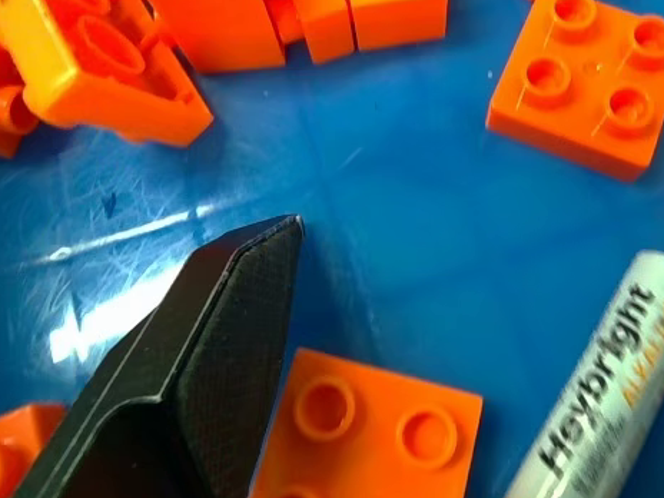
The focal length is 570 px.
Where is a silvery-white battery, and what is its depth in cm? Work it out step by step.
Position in the image: (567, 485)
Edge pixels: (571, 378), (653, 419)
Size in the image = √((653 - 571)² + (419 - 378)²) = 92 px
Actual size ≈ 1.4 cm
Distance = focal length · actual size / size in the image = 570 · 1.4 / 92 = 8.7 cm
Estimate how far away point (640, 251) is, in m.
0.11
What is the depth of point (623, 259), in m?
0.11
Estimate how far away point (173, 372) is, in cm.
5.7
